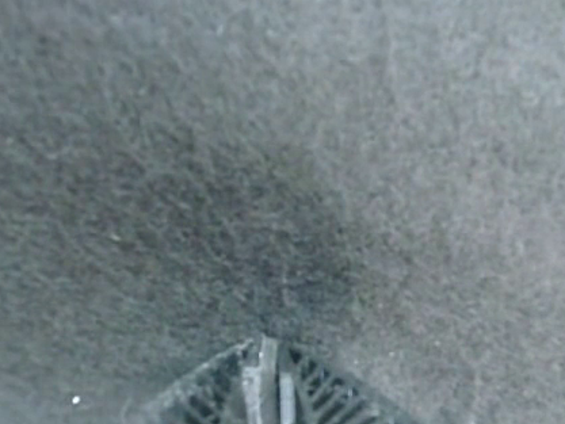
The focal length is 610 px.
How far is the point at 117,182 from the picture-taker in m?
0.127

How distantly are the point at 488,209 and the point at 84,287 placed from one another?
89 millimetres

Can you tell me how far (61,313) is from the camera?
0.132 metres

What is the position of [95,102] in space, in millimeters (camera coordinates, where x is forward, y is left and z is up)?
(123, 36, 21)

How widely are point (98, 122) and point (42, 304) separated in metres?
0.040

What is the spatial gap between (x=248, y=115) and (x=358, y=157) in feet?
0.080

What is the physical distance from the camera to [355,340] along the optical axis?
14.0 cm

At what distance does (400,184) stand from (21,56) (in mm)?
79

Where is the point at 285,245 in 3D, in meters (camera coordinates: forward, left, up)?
(0.133, -0.001, -0.007)

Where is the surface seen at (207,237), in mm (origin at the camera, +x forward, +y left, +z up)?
(131, 16, -5)

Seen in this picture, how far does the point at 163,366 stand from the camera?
0.135 metres

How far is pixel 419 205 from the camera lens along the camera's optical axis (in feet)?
0.438

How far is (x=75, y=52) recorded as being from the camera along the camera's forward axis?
120 millimetres

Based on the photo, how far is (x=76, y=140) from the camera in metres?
0.125

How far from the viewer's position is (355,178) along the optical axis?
0.131 m

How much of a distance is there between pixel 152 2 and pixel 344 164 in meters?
0.049

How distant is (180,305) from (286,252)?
26mm

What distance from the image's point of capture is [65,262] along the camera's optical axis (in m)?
0.130
